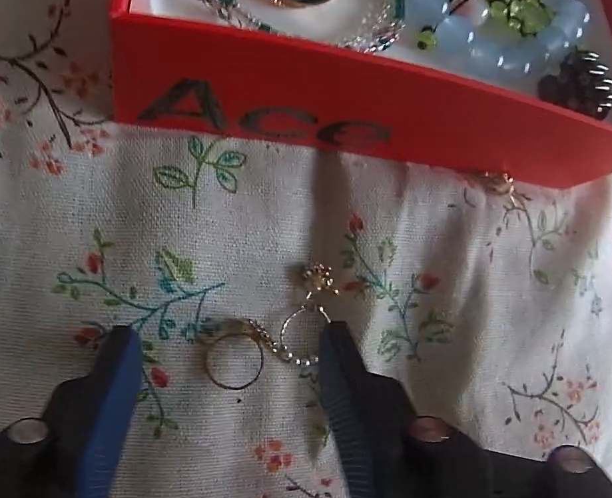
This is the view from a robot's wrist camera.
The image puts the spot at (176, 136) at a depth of fourteen centimetres.
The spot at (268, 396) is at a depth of fourteen centimetres.
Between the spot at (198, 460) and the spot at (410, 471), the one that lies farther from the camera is the spot at (198, 460).
